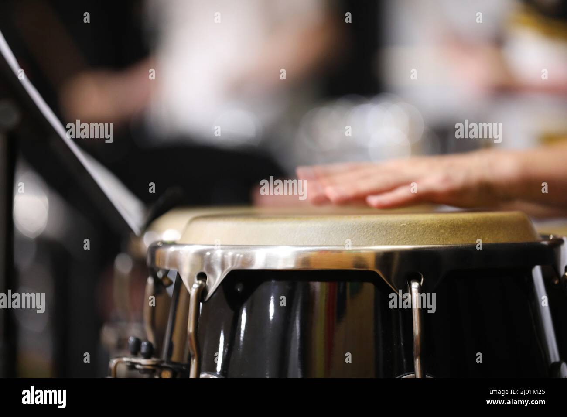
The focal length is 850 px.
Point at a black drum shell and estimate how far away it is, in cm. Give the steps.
Position in the image: (368, 326)
Endpoints: (198, 328), (536, 328)
Apparent size = 536 − 198 = 338 px
Physical size ≈ 26.7 cm
Depth = focal length × physical size ÷ apparent size = 850 × 26.7 ÷ 338 = 67.1 cm
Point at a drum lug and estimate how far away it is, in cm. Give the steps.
Position in the image: (195, 324)
Endpoints: (192, 377), (198, 273)
Apparent size = √((198 − 192)² + (377 − 273)²) = 104 px
Physical size ≈ 8.4 cm
Depth = focal length × physical size ÷ apparent size = 850 × 8.4 ÷ 104 = 68.7 cm
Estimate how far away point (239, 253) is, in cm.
68.0
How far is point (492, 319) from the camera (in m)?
0.68
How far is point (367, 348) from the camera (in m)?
0.67
